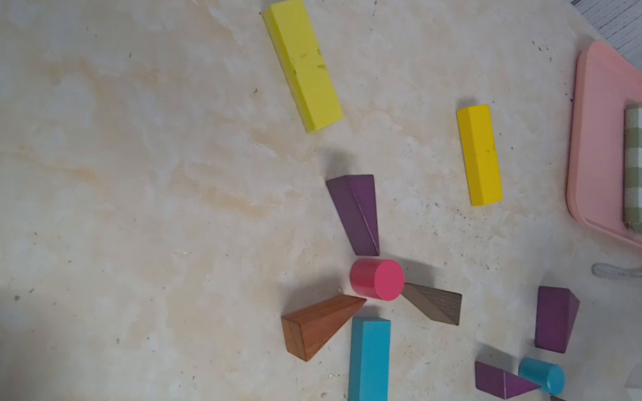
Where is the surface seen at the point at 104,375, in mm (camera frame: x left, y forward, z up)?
(131, 192, -99)

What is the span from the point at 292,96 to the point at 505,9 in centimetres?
29.6

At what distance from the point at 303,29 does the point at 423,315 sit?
0.250 m

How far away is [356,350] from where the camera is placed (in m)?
0.290

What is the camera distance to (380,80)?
0.336 metres

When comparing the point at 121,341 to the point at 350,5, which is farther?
the point at 350,5

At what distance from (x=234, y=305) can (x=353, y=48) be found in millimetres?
221

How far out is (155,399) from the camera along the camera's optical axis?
8.16 inches

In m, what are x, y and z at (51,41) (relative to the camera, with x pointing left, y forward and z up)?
(0.159, 0.195, 0.088)

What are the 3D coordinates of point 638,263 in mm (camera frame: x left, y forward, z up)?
(-432, 574, -84)

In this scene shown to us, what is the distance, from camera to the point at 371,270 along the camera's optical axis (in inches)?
11.09

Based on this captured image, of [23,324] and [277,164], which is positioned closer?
[23,324]

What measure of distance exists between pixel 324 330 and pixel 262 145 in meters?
0.132

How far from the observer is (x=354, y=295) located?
281mm

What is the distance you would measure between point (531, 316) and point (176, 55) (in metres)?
0.431

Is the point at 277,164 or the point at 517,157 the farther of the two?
the point at 517,157

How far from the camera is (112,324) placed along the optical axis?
0.649 feet

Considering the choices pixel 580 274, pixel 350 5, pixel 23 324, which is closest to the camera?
pixel 23 324

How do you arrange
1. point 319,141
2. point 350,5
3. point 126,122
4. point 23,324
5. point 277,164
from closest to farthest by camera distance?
point 23,324
point 126,122
point 277,164
point 319,141
point 350,5

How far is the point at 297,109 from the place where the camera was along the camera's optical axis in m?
0.286

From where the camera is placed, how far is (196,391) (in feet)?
0.729

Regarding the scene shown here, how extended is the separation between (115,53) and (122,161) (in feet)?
0.211

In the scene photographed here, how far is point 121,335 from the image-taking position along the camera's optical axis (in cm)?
20.0
